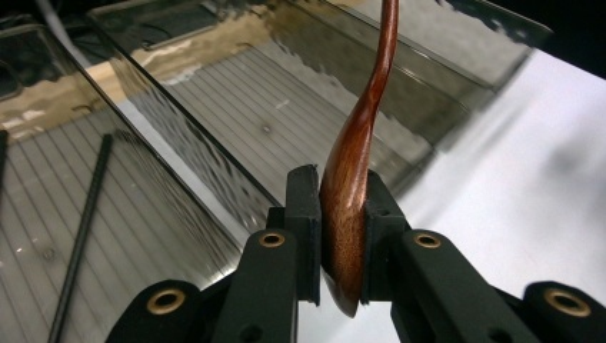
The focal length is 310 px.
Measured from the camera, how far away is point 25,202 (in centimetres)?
21.9

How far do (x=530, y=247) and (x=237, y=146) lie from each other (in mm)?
250

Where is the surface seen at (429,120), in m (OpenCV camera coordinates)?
(0.098, -0.038, 0.237)

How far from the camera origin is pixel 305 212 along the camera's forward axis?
0.262ft

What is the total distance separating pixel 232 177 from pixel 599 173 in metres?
0.345

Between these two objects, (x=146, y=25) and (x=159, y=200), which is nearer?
(x=159, y=200)

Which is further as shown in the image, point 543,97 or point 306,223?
point 543,97

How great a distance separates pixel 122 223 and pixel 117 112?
0.081 metres

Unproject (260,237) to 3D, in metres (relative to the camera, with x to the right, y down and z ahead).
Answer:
(-0.010, 0.016, 0.073)

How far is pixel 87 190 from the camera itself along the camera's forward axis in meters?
0.228

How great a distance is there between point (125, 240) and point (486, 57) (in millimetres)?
398

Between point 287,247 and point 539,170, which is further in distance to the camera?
point 539,170

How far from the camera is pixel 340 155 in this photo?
87mm

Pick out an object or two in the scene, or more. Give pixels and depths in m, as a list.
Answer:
- dark red-brown wooden spoon [353, 177]: 0.084 m

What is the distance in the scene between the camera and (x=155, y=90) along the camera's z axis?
0.204 metres

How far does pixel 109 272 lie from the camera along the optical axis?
195 millimetres

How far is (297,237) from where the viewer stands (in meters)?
0.078

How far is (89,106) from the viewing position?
0.897ft
